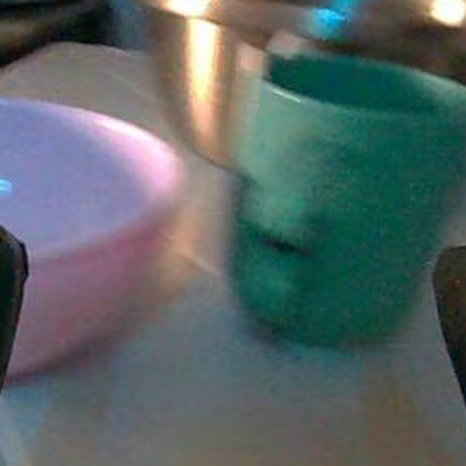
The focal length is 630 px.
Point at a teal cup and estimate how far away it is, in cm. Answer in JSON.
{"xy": [355, 147], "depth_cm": 17.9}
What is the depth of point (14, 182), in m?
0.25
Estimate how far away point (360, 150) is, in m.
0.18
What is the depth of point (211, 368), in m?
0.21
